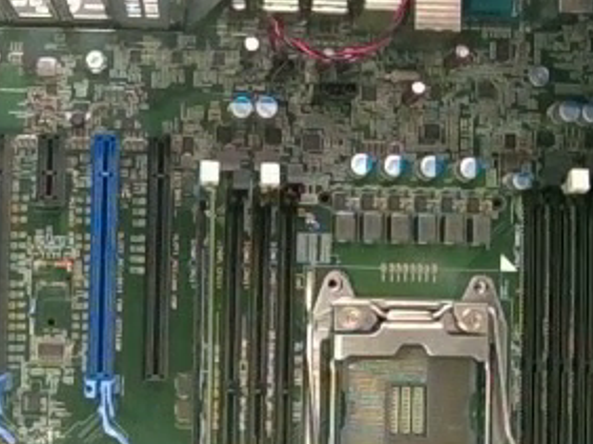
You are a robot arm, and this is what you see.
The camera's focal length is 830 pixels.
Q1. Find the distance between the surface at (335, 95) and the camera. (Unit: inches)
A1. 12.6 inches

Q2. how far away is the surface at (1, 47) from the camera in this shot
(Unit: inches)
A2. 12.3 inches

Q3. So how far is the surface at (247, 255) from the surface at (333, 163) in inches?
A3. 1.9 inches

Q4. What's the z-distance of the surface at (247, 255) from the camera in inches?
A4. 12.6 inches

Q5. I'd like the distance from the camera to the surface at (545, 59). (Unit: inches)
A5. 13.5 inches

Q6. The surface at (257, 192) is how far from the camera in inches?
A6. 12.5 inches

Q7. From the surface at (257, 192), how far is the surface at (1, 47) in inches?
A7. 4.5 inches

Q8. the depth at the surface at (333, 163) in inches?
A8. 12.9 inches

